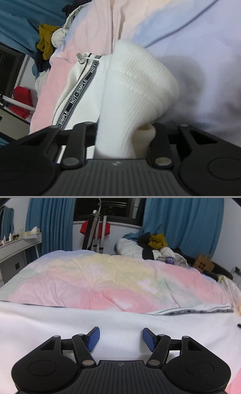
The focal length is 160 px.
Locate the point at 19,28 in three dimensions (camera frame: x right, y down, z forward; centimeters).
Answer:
(-99.0, -64.3, 121.3)

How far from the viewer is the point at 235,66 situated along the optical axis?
101mm

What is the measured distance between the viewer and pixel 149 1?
231mm

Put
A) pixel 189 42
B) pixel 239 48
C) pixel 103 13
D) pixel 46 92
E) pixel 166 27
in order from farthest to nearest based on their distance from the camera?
1. pixel 46 92
2. pixel 103 13
3. pixel 166 27
4. pixel 189 42
5. pixel 239 48

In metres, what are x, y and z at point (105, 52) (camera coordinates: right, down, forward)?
(-0.029, -0.087, 0.295)

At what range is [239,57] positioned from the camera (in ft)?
0.324

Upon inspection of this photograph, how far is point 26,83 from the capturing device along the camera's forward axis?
5.039 feet

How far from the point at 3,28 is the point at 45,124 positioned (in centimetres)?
131.4

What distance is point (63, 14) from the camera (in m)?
1.380

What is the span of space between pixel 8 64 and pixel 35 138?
1.975 m

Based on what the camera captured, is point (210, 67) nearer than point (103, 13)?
Yes

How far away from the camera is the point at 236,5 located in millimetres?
104

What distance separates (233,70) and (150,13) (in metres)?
0.168

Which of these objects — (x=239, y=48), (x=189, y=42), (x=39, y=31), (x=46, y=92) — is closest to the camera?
(x=239, y=48)

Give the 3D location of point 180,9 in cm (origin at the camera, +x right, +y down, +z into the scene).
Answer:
(7.8, -11.0, 16.9)

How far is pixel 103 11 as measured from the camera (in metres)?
0.353

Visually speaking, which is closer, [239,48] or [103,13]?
[239,48]

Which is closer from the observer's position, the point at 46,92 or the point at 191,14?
the point at 191,14

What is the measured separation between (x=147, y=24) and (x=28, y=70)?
1.648 metres

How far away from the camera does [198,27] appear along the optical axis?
0.470ft

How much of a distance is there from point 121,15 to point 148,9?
0.236ft

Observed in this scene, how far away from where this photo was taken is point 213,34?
4.96 inches

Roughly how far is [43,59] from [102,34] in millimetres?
1116
